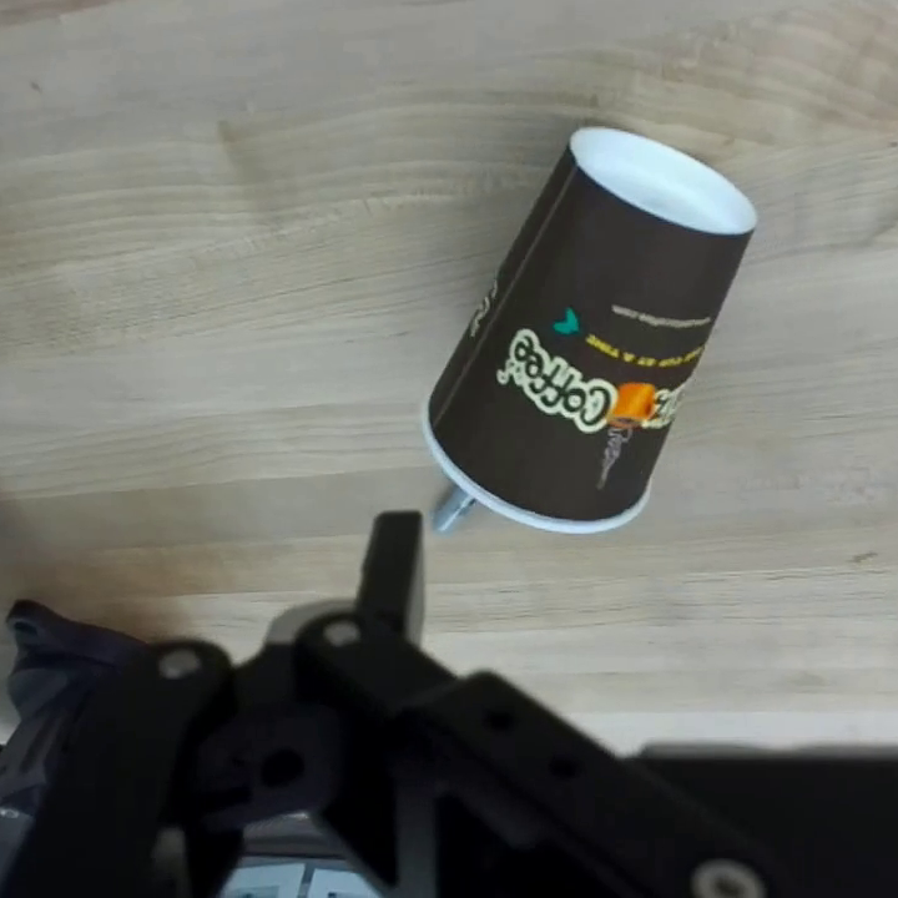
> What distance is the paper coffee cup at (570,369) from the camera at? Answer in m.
I'd say 0.26 metres.
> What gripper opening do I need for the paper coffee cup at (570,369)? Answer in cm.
Something like 7 centimetres.
